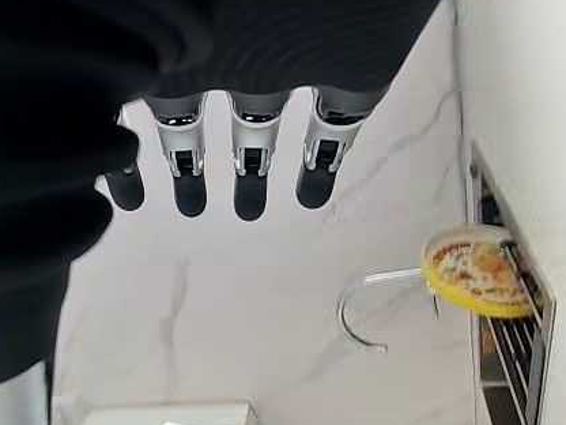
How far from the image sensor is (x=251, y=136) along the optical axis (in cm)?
16.8

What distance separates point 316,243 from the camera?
1.021 meters

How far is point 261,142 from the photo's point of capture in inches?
6.75

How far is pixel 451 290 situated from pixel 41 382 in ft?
2.097

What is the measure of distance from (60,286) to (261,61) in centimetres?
5.7

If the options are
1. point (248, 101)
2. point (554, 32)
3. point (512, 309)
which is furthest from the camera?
point (512, 309)

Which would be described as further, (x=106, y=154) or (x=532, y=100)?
(x=532, y=100)

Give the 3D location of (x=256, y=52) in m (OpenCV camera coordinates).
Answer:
(-0.005, -0.030, 0.085)

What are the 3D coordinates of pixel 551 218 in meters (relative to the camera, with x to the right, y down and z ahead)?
(0.273, 0.010, 0.496)

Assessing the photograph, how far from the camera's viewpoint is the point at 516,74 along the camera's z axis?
0.578 metres

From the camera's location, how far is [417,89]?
847 millimetres

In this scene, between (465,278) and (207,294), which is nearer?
(465,278)

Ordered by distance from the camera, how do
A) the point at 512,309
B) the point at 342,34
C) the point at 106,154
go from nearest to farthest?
the point at 106,154 < the point at 342,34 < the point at 512,309

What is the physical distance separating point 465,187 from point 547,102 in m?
0.489

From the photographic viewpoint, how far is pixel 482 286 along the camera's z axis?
648 millimetres

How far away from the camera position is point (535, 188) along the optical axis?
1.772 feet

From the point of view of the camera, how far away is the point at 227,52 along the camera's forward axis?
0.275 feet

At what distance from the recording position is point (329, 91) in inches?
4.92

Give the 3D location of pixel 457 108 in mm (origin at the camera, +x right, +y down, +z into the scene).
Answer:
(305, -180, 859)

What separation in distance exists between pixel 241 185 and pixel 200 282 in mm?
923

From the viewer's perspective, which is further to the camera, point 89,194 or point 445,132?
point 445,132

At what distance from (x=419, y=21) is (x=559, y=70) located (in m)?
0.413

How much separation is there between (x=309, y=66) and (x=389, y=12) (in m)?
0.017
